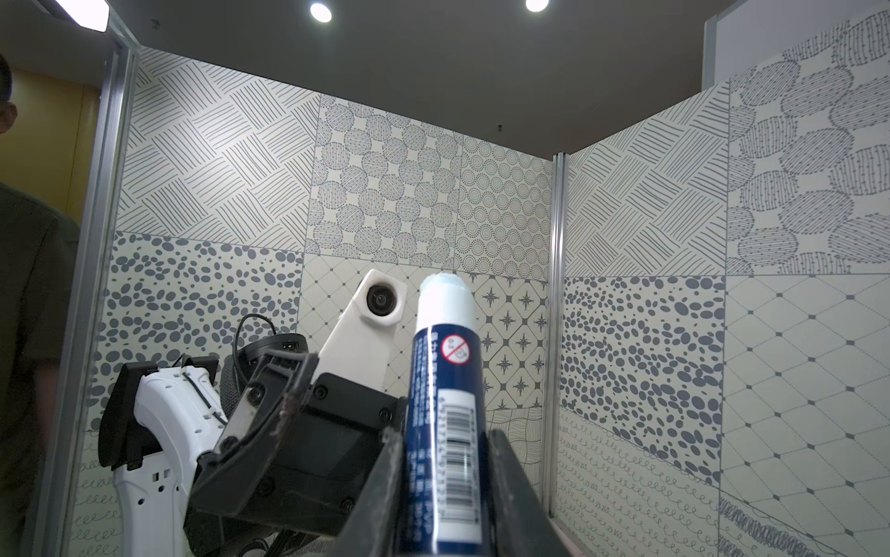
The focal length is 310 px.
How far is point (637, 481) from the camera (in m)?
0.651
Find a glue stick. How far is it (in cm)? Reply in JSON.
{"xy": [443, 527], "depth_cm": 6.3}
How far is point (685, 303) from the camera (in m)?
0.594
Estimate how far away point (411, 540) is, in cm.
6.1
